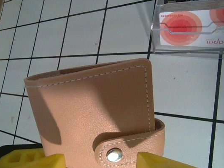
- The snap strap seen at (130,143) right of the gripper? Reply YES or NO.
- YES
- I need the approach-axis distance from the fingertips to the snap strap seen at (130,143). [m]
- 0.007 m
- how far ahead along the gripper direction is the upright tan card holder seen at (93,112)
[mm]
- 11 mm
